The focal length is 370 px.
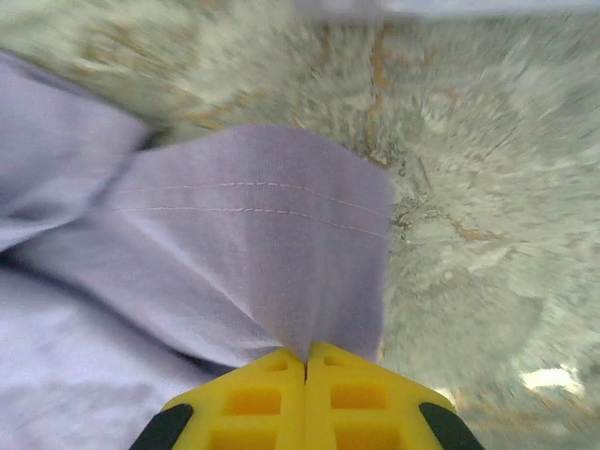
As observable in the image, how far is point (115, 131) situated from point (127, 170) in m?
0.015

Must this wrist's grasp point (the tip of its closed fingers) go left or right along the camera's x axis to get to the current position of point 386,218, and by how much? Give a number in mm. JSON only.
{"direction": "right", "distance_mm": 29}

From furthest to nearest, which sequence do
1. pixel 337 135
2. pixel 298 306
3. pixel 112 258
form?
pixel 112 258, pixel 337 135, pixel 298 306

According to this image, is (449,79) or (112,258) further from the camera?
(112,258)

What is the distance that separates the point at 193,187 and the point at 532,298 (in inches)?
4.95

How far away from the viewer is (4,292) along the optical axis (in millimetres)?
161

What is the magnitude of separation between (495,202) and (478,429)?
0.085 metres

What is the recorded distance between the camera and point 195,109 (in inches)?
5.29

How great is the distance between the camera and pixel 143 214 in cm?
14.5

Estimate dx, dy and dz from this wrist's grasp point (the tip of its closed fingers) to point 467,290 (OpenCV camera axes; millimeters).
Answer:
(57, -13, 34)

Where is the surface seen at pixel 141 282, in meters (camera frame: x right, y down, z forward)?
(-0.067, 0.024, 0.152)

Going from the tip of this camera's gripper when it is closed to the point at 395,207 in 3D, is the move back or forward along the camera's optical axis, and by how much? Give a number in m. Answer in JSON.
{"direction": "forward", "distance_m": 0.034}

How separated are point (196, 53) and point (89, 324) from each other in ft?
0.414

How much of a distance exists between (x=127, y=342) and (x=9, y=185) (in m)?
0.084

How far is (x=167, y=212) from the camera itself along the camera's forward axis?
0.463ft

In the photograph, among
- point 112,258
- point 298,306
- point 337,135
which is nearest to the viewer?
point 298,306

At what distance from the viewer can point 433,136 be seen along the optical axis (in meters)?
0.121

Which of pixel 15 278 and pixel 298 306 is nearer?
pixel 298 306

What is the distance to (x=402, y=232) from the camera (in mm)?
128

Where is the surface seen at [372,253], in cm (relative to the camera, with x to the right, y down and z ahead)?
(2.5, 1.0, 12.8)

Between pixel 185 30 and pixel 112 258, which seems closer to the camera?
pixel 185 30

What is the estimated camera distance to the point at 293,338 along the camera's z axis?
9.6 centimetres

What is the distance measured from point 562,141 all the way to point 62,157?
184mm

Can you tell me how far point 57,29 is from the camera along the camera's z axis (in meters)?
0.139

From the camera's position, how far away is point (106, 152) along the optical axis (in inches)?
5.71

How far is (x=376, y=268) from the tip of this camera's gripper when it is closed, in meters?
0.048

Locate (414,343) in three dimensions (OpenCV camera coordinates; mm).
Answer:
(42, 43, 134)
